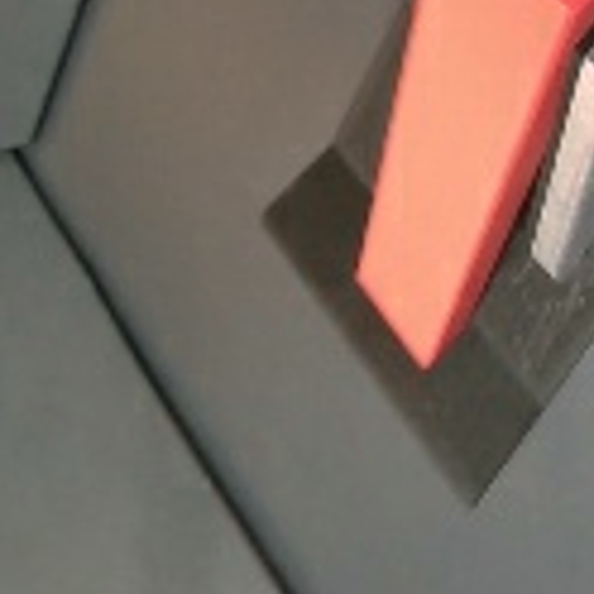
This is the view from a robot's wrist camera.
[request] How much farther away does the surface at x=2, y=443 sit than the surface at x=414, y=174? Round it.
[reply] 17 cm.
